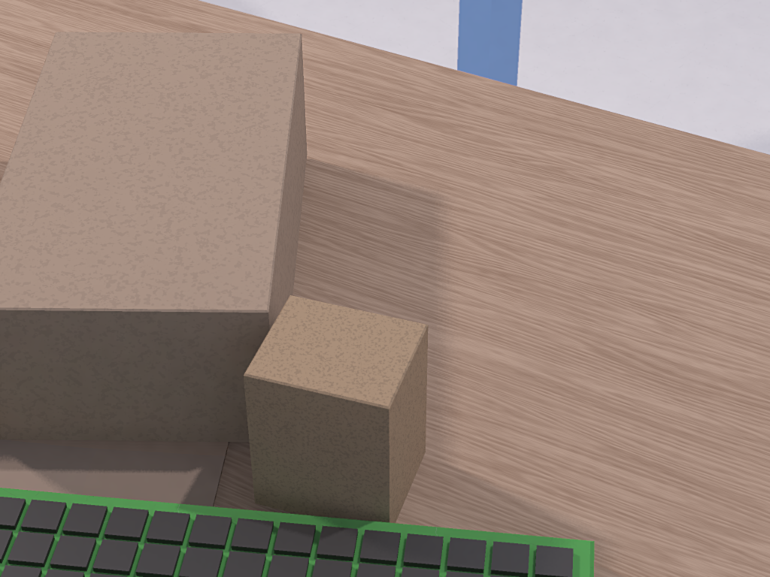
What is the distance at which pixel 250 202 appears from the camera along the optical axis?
72.7 cm

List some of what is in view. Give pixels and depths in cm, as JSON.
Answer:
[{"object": "box", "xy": [337, 412], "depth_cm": 63.5}]

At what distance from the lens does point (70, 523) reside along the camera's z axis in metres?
0.660

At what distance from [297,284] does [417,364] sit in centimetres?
17.1

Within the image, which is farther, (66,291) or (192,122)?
(192,122)

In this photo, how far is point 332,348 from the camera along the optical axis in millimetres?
652

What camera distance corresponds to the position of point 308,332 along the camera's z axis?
66.0cm

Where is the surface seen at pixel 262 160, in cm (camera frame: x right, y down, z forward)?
(-6.2, -6.5, 75.5)

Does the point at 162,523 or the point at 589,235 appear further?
the point at 589,235

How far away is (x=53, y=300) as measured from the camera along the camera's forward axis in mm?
672

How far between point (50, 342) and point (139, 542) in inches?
3.98

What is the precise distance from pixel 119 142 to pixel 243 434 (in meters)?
0.169

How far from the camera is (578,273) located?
2.696 ft

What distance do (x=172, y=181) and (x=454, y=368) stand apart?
172 mm

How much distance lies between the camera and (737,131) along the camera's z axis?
2.391 metres

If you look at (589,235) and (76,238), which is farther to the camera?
(589,235)

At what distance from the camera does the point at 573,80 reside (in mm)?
2509

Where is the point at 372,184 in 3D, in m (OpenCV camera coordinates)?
(-0.007, -0.062, 0.886)
